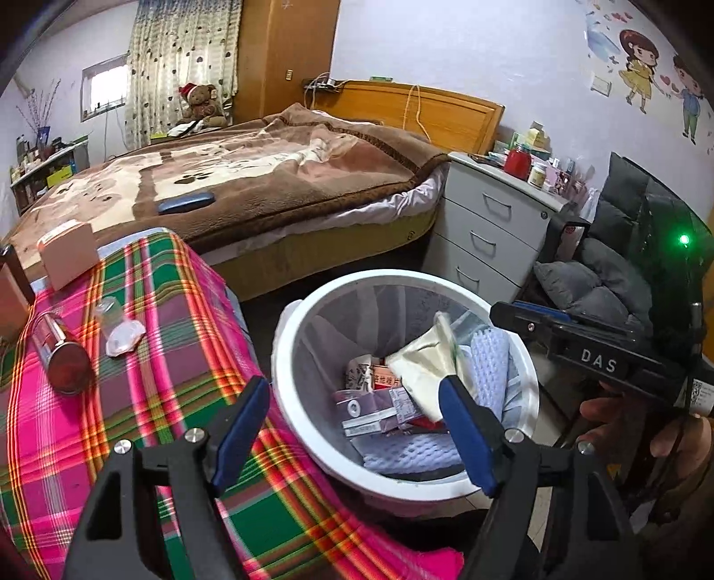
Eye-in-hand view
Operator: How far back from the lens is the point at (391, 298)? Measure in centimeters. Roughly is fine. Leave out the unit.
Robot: 32
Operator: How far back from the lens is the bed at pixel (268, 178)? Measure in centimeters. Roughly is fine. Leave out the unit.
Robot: 63
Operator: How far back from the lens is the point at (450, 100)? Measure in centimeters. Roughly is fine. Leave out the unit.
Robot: 93
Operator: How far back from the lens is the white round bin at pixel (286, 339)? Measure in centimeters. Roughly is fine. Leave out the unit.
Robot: 22
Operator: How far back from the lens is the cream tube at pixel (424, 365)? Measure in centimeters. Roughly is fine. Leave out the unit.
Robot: 24
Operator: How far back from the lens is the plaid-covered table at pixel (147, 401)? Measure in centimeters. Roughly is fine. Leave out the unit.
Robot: 16
